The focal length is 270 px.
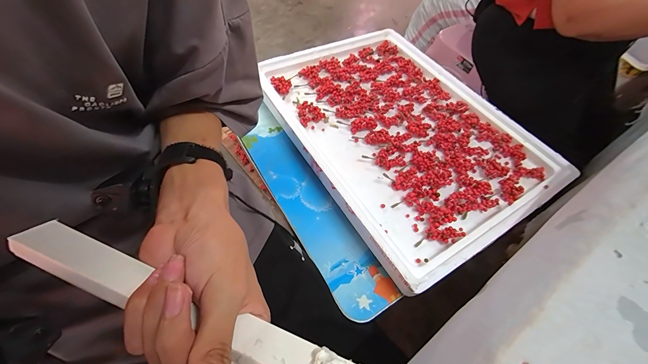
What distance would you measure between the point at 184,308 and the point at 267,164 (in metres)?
0.443

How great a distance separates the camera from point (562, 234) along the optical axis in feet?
1.106

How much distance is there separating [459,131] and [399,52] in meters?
0.306

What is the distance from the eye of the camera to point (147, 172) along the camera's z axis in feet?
0.786

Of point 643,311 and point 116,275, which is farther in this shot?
point 643,311

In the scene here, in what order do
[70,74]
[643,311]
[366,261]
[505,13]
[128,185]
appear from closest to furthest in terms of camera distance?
[70,74]
[128,185]
[643,311]
[366,261]
[505,13]

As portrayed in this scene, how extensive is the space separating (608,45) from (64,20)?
3.135 feet

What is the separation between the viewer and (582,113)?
752 mm

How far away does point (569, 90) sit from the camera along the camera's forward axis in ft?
2.356

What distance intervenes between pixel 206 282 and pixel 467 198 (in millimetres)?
481

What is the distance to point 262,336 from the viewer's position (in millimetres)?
154

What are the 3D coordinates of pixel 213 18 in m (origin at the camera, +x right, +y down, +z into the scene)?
(-0.095, -0.141, 0.236)

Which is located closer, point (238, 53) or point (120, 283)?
point (120, 283)

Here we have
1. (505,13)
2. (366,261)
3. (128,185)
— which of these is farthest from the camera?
(505,13)

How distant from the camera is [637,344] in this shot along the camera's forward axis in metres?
0.240

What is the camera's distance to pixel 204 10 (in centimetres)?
22.8

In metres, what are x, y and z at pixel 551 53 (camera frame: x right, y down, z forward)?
(0.555, -0.315, 0.669)

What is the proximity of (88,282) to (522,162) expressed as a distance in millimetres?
706

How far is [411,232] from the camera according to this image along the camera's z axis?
0.471 m

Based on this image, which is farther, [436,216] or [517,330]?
[436,216]

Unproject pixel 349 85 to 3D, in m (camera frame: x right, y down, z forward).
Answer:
(0.063, -0.241, 0.681)

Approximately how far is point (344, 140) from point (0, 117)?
488 millimetres

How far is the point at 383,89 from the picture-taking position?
0.672 m
